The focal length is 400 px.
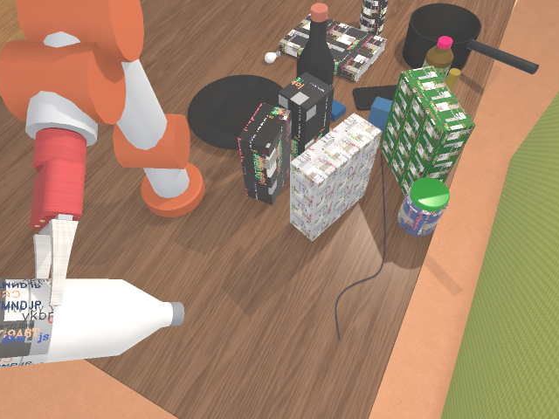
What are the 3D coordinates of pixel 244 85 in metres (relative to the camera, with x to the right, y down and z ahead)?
(-0.088, -0.316, 1.028)

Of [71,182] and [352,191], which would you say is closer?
[71,182]

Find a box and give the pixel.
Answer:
[424,128]

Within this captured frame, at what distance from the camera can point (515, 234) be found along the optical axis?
4.173 ft

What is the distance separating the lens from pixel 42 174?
436mm

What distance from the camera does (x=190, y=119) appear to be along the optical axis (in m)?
0.96

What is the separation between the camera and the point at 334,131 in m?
0.69

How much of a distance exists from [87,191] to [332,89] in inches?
22.15

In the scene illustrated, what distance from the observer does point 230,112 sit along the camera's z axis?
98.7 centimetres

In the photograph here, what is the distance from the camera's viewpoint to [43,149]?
442mm

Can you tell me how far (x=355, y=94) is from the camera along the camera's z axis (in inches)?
39.52

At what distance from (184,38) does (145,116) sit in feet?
2.13

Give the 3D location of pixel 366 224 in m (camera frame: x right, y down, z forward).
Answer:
(0.174, 0.031, 0.812)

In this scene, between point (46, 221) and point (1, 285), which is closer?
point (1, 285)

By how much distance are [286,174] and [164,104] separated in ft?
1.29

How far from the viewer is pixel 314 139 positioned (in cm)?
80.4

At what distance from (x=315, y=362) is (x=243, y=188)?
15.16 inches

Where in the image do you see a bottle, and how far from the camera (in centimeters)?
(20, 322), 37.7 centimeters

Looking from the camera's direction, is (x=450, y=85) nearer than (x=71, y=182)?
No

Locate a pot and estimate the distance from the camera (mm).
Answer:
[457,29], 1084 mm
